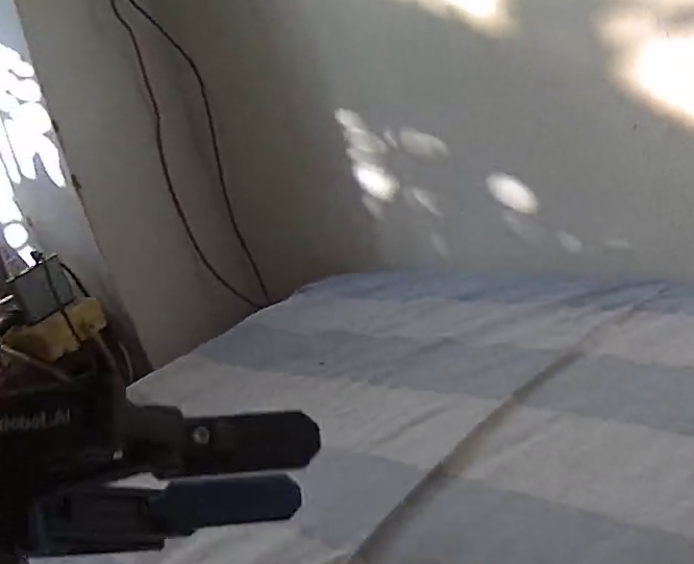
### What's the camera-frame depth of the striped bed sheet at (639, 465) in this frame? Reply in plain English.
From the viewpoint of this photo, the striped bed sheet at (639, 465) is 291 millimetres away.

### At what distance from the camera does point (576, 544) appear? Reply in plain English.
In this image, the depth of point (576, 544) is roughly 259 millimetres.

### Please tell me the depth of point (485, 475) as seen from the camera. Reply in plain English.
From the viewpoint of this photo, point (485, 475) is 327 millimetres away.

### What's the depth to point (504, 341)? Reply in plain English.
Looking through the camera, point (504, 341) is about 465 millimetres away.

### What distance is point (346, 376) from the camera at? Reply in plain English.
The estimated depth of point (346, 376) from the camera is 493 millimetres.

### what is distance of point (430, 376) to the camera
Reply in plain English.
Along the camera's viewing axis, point (430, 376) is 449 millimetres out.

